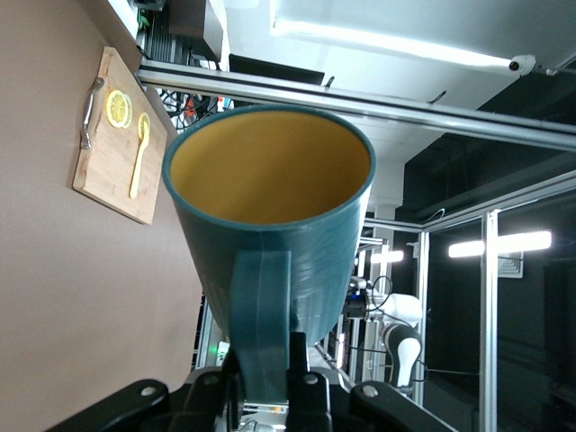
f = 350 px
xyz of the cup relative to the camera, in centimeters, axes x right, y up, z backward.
(-1.0, 1.8, -16.3)
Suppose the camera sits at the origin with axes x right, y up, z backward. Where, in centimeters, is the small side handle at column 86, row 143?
(-30.5, 11.4, -51.7)
